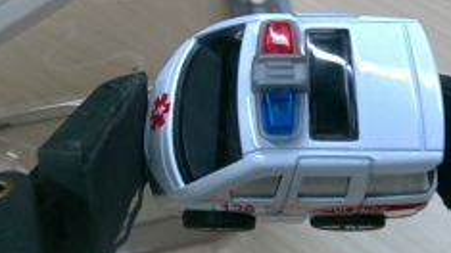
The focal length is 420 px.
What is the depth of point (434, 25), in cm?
34.7
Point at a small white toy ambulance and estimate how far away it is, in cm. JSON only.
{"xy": [296, 135], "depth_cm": 7.6}
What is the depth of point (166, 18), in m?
0.28
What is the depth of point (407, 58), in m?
0.08
